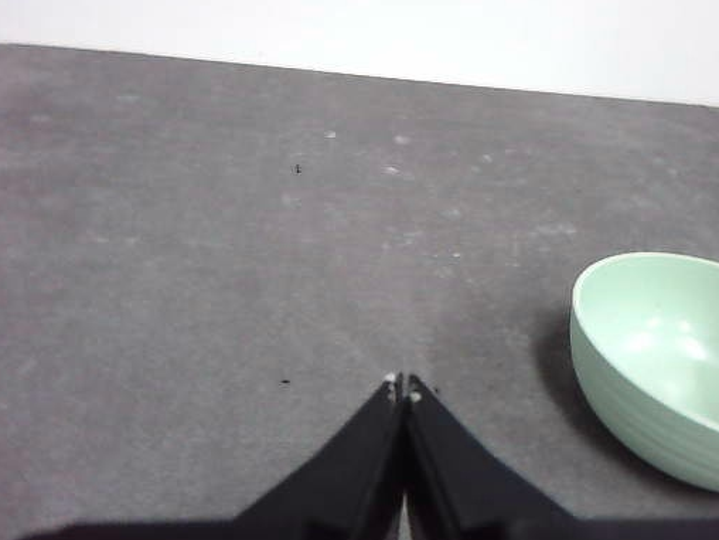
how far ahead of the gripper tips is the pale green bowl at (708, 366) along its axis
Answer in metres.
Around 0.191 m forward.
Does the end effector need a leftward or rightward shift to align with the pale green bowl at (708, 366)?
Looks like right.
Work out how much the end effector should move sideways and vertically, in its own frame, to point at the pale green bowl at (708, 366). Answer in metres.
It's 0.164 m right and 0.099 m down.
